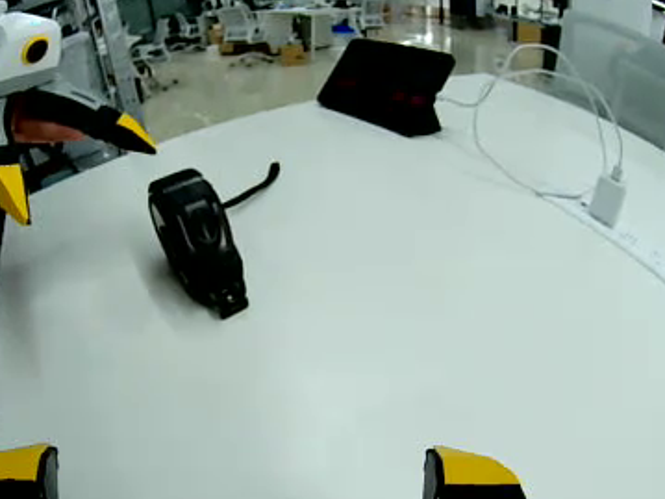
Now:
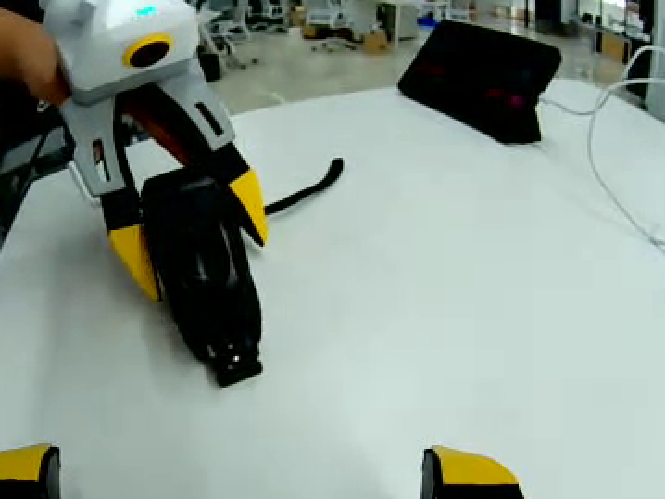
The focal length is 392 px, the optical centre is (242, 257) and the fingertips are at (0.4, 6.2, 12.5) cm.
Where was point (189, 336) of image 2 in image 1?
[192, 293]
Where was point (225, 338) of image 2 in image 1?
[220, 285]
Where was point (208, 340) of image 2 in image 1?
[209, 289]
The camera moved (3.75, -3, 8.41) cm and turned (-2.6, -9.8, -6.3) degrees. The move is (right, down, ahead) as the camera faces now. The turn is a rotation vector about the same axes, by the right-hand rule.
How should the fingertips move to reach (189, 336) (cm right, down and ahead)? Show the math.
Same point in image 1: (192, 293)
Lens distortion: small
With the camera's turn undone = (192, 293) rotated by (2.6, 9.8, 6.3) degrees = (257, 273)
Disparity in x = 257 − 189 = 68 px
Pixels from centre = 257 − 242 = 15 px
Depth = (focal length × move right − pixels from centre × move ahead) / disparity = (392 × 3.75 − 15 × 8.41) / 68 = (1470 − 126.15) / 68 = 1343.85 / 68 = 19.8 cm
Right of the camera = (x − centre x) × depth / focal length = (189 − 242) × 19.8 / 392 = -2.7 cm
Down from the camera = (y − centre y) × depth / focal length = (336 − 257) × 19.8 / 392 = 4.0 cm
From the fingertips = (right, down, depth) − fingertips = (-2.7, 4.0, 19.8) − (0.4, 6.2, 12.5) = (-3.1, -2.2, 7.3) cm
Would the fingertips close on that exact spot? no
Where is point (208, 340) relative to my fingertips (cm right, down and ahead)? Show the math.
Same point in image 1: (209, 289)
Lens distortion: small
With the camera's turn undone = (209, 289) rotated by (2.6, 9.8, 6.3) degrees = (274, 271)
Disparity in y = 271 − 340 = -69 px
Pixels from centre = 271 − 257 = 14 px
Depth = (focal length × move down − pixels from centre × move ahead) / disparity = (392 × (-3) − 14 × 8.41) / (-69) = (-1176 − 117.74) / (-69) = -1293.74 / (-69) = 18.7 cm
Right of the camera = (x − centre x) × depth / focal length = (208 − 242) × 18.7 / 392 = -1.6 cm
Down from the camera = (y − centre y) × depth / focal length = (340 − 257) × 18.7 / 392 = 4.0 cm
From the fingertips = (right, down, depth) − fingertips = (-1.6, 4.0, 18.7) − (0.4, 6.2, 12.5) = (-2.0, -2.2, 6.2) cm
Would the fingertips close on that exact spot? no
